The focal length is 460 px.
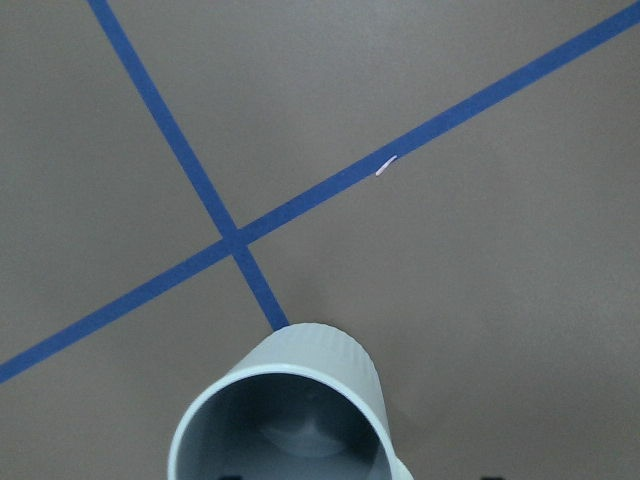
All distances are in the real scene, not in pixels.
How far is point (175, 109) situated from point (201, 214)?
62 millimetres

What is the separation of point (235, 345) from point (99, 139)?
0.467 feet

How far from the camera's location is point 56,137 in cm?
26.9

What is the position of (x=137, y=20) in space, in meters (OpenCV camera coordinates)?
(-0.105, -0.125, 0.264)

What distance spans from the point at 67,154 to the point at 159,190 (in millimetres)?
59

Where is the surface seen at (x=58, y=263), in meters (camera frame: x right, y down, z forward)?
(-0.154, 0.015, 0.271)

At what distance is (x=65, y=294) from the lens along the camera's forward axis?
271 millimetres

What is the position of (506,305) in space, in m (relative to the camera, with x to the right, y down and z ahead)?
(0.100, 0.036, 0.251)

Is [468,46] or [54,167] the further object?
[54,167]

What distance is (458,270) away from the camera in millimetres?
252

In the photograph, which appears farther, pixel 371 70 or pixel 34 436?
pixel 34 436

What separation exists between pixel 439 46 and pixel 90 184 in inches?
8.32

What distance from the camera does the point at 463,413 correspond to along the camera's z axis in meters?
0.254

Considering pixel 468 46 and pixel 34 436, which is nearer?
pixel 468 46

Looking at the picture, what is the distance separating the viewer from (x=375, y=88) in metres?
0.253

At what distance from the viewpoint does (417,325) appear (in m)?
0.255

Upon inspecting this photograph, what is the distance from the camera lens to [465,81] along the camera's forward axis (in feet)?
0.817

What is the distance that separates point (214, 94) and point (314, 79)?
0.188 feet

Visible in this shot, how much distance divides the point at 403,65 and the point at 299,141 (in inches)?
2.75

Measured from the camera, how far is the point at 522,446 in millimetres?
252

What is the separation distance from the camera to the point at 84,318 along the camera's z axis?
0.888ft
